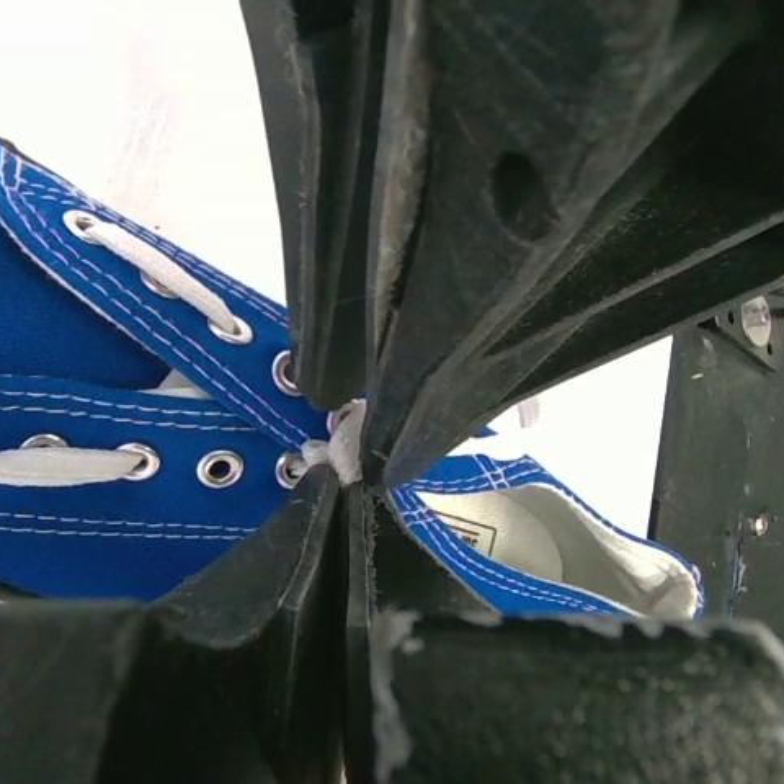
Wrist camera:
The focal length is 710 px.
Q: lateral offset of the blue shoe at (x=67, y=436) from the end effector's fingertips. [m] 0.054 m to the left
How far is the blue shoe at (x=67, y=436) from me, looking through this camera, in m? 0.136 m
